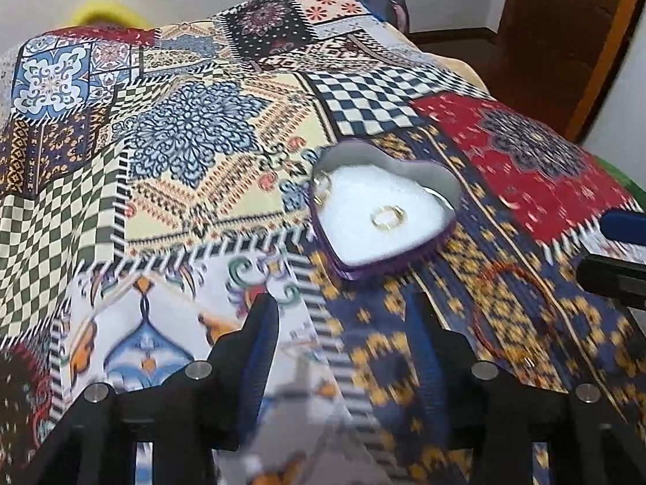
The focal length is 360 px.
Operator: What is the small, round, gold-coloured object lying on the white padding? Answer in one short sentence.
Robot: It is a gold-coloured ring.
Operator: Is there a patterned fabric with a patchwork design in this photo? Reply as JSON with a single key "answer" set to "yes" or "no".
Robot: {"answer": "yes"}
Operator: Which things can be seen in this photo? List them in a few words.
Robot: patchwork fabric, heart-shaped box, gold ring, reddish beaded loop, black gripper fingers
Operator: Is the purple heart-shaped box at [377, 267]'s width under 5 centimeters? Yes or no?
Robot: No.
